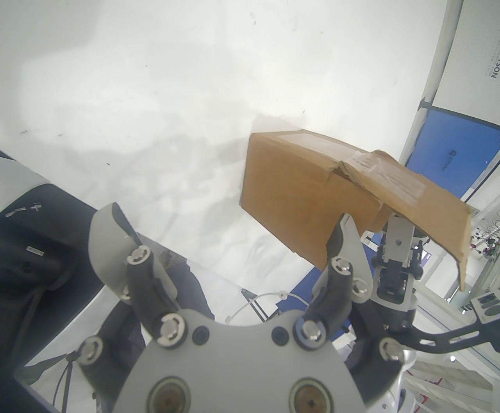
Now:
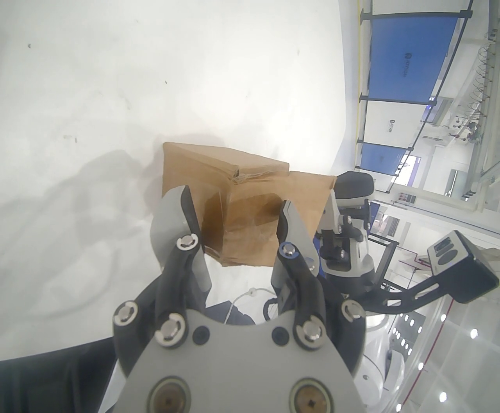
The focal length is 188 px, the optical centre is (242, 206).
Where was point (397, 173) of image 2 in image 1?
hidden
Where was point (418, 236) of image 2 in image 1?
hidden
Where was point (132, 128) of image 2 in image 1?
[287, 47]
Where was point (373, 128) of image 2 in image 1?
hidden
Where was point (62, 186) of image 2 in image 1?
[224, 49]
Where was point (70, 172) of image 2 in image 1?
[236, 43]
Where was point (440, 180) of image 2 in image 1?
[443, 283]
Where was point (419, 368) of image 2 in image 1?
out of view
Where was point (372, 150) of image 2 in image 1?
hidden
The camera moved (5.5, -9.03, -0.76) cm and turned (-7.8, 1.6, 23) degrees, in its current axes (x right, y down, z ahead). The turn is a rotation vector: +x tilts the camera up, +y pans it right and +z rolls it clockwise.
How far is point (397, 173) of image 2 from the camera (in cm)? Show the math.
Match in image 1: hidden, so can't triangulate
Estimated depth: about 478.8 cm
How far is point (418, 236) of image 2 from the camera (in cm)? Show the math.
Match in image 1: hidden, so can't triangulate
Estimated depth: about 519.3 cm
